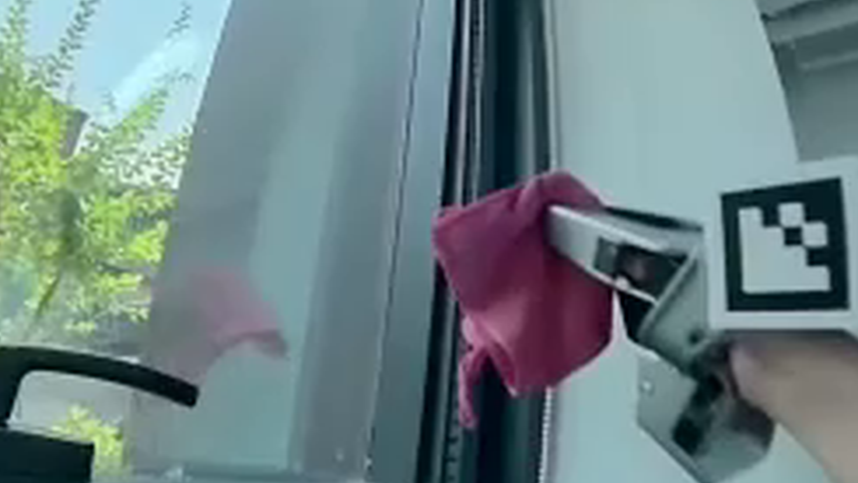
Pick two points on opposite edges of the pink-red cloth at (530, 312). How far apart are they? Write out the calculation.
Real size ~ 11.9 cm
Edges: (512, 189), (542, 386)
Size in pixels = sqrt((542 - 512)**2 + (386 - 189)**2) = 199 px
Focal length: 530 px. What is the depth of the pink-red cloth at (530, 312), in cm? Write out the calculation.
Depth = focal length * real size / size in pixels = 530 * 11.9 / 199 = 31.7 cm
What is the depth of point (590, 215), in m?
0.293
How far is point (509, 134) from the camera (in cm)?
51.7
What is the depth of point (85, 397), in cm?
28.0
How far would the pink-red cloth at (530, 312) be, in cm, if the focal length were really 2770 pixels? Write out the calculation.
Depth = focal length * real size / size in pixels = 2770 * 11.9 / 199 = 165.6 cm
